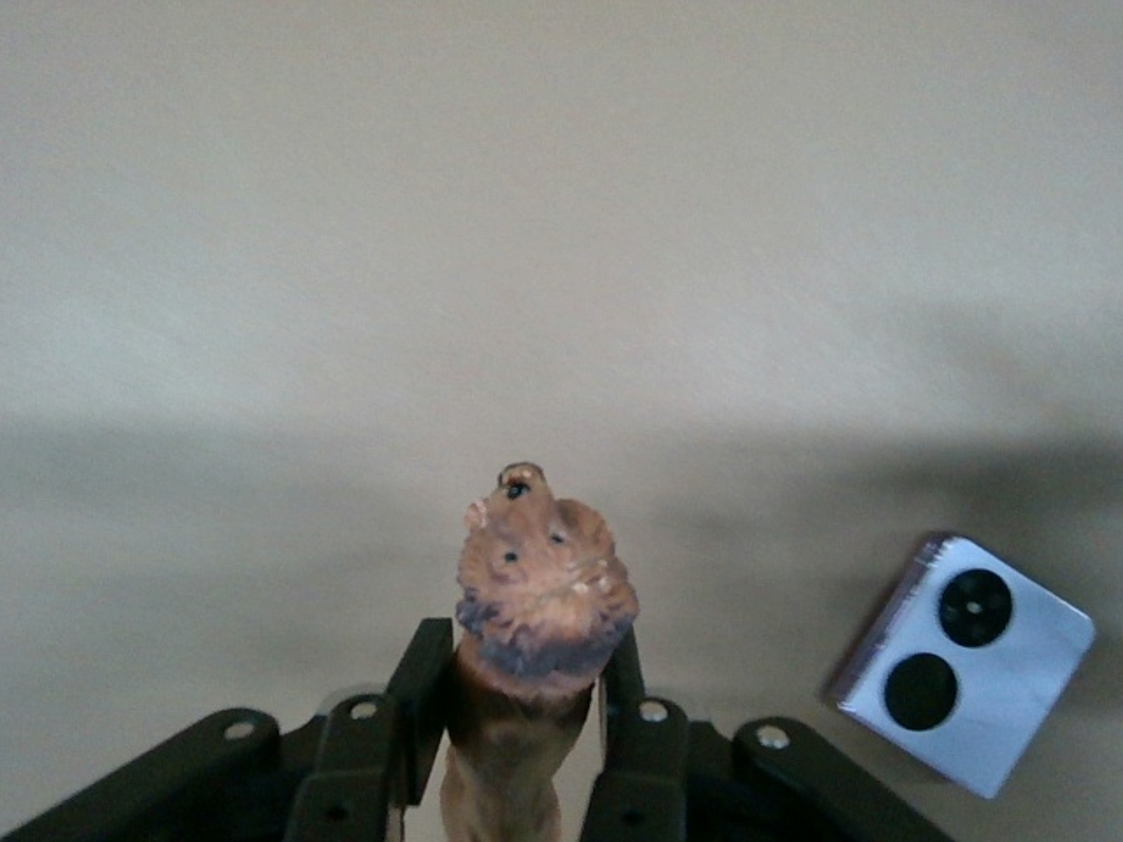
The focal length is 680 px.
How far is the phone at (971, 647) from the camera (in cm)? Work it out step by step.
Real size ≈ 8.1 cm
Edge pixels: (906, 750), (1018, 574)
Apparent size = √((1018 − 906)² + (750 − 574)²) = 209 px
Depth = focal length × real size ÷ apparent size = 680 × 8.1 ÷ 209 = 26.4 cm
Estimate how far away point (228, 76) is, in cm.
26.0
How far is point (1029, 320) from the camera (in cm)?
27.5
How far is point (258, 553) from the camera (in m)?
0.27
